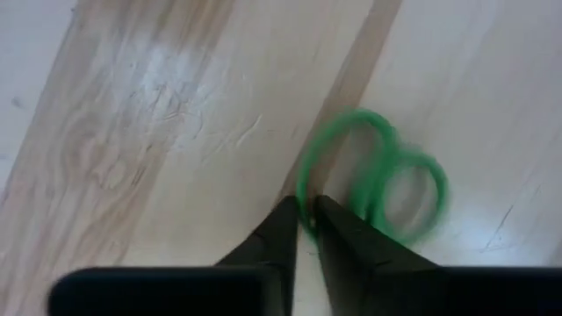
1. Tell me how much more distant the spot at pixel (x=464, y=225) is than the spot at pixel (x=171, y=18).
About 22 mm
2. Is the spot at pixel (x=292, y=147) less than 60 mm from the camera? True or false?
False
3. Distance of the spot at pixel (x=30, y=258) from the lens?
About 103 mm
4. Tell me the distance from the viewpoint to the spot at pixel (x=406, y=166).
About 111 mm
5. what is distance of the spot at pixel (x=374, y=121) to the camera
About 106 mm
6. Not the pixel distance, the real one: how far is the spot at pixel (x=406, y=166) from the spot at pixel (x=187, y=69)?
About 89 mm
